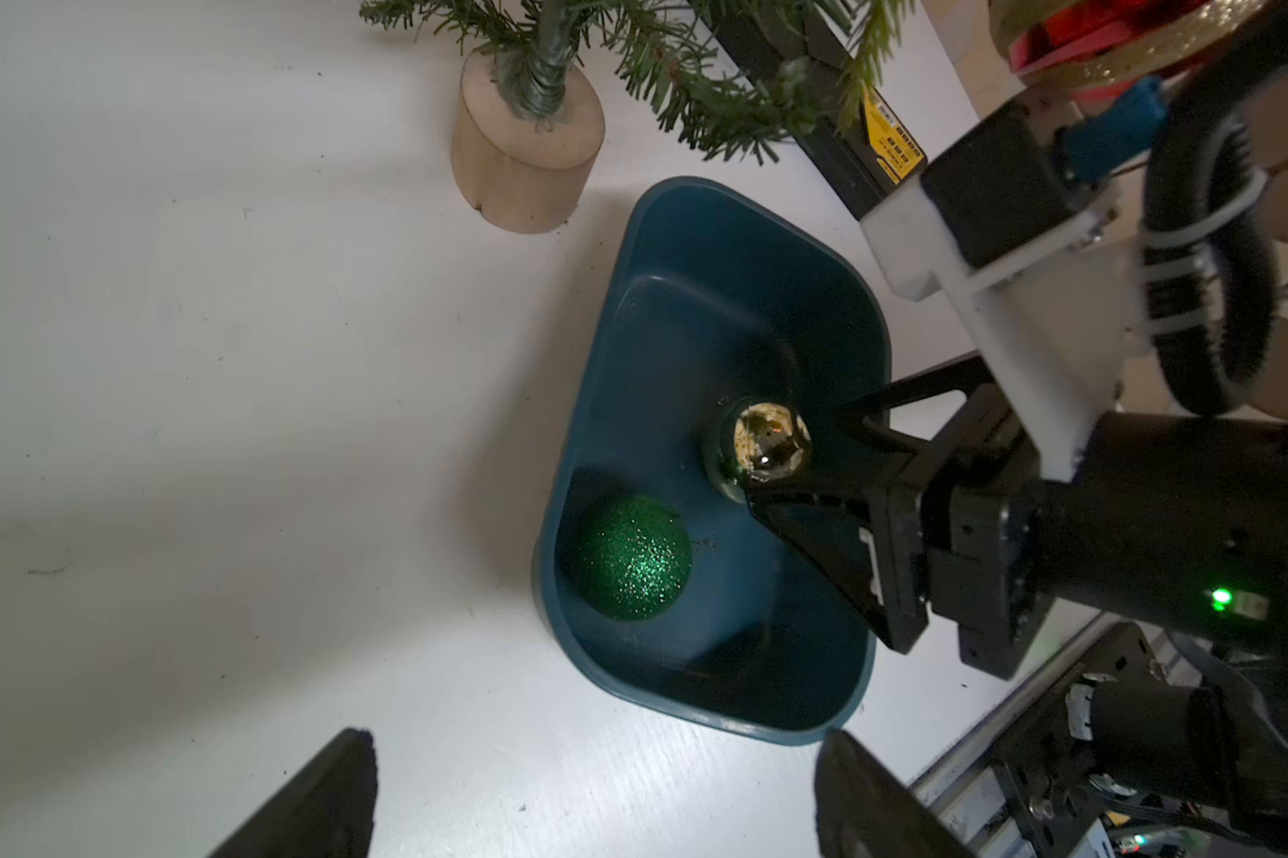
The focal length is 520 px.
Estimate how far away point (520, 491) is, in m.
0.263
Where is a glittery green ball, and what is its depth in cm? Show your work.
Position in the image: (632, 547)
Endpoints: (592, 604), (674, 511)
Apparent span = sqrt((674 - 592)**2 + (604 - 511)**2) = 124 px
True span ~ 5.5 cm
Distance = focal length * true span / apparent span = 520 * 5.5 / 124 = 23.1 cm
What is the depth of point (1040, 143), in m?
0.131
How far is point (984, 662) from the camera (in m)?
0.170
